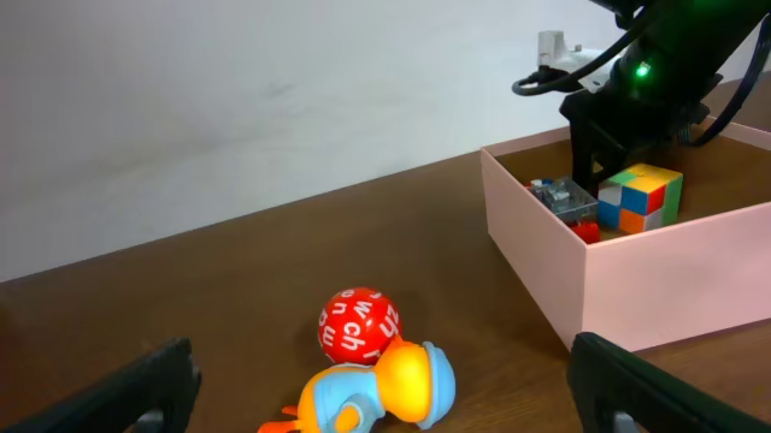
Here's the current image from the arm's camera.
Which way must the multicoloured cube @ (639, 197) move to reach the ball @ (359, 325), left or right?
Left
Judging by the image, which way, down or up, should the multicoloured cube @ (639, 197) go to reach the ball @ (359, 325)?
Down
